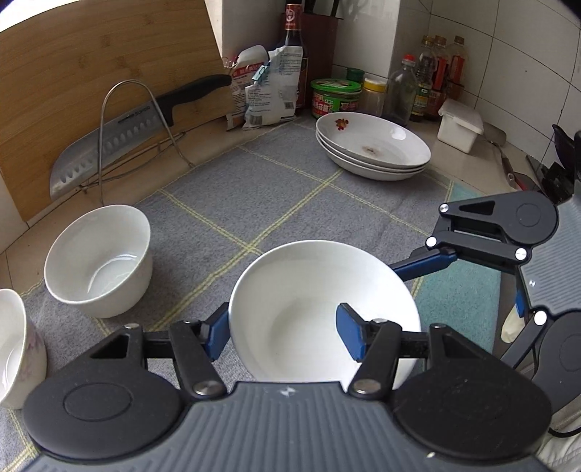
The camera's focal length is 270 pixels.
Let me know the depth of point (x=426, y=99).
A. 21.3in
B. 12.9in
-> A
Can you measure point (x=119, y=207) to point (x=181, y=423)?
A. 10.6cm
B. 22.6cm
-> B
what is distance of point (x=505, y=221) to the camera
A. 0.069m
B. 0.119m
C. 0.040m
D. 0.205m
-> B
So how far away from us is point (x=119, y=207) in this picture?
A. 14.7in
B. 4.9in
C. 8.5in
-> C
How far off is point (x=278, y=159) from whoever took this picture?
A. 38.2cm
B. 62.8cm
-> A
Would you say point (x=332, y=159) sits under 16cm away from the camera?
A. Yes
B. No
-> B
